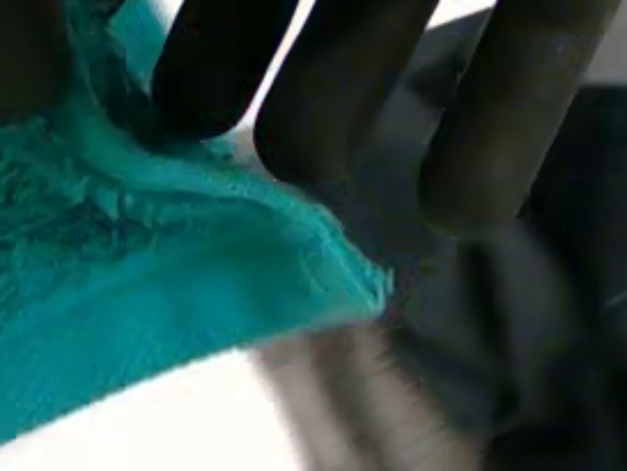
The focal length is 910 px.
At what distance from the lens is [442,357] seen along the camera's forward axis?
252 millimetres

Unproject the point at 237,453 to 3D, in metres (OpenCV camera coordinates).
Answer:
(-0.023, 0.066, 0.274)

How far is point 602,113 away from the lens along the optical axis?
0.704ft

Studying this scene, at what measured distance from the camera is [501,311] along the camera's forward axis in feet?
0.760

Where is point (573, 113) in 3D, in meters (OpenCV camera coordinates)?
(0.061, -0.029, 0.225)

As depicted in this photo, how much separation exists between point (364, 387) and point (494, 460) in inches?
1.65

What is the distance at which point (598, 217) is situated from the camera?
218 mm

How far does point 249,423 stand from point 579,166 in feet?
0.412

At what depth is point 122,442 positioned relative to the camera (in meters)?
0.240

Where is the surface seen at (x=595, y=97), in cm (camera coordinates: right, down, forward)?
(6.4, -3.2, 21.8)

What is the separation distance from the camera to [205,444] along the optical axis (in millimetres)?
265

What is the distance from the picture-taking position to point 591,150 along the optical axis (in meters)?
0.219

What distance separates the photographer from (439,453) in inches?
10.76

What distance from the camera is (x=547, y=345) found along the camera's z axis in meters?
0.233
